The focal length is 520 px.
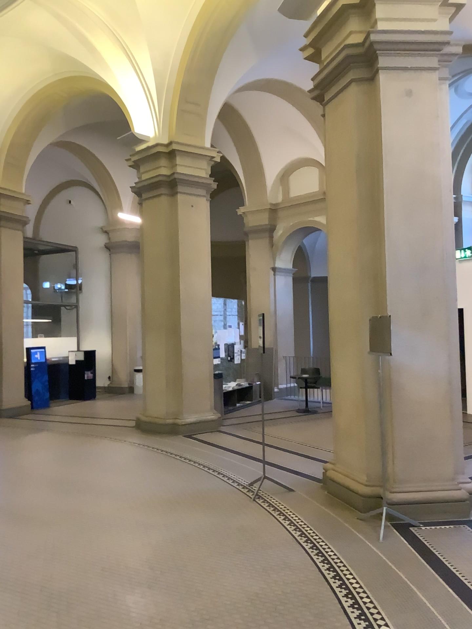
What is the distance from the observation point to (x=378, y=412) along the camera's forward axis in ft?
15.2

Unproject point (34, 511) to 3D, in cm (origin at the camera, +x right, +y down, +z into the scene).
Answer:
(-180, 183, 471)

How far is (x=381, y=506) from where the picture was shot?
175 inches

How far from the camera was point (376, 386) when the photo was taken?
183 inches

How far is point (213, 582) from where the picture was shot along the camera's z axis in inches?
132

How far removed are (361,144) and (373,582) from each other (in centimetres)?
361

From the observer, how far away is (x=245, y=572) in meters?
3.48

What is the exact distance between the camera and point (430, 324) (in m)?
4.62

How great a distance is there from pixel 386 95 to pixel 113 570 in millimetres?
4434

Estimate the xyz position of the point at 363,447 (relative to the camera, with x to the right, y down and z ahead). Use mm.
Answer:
(1184, 1283, 4812)

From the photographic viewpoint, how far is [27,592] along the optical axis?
329 cm

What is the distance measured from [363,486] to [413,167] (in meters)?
2.91

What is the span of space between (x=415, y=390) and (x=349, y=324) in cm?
84

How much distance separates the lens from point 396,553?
12.2 feet

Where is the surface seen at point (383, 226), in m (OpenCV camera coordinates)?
(1.31, -0.72, 4.62)

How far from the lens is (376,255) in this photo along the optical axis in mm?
4699
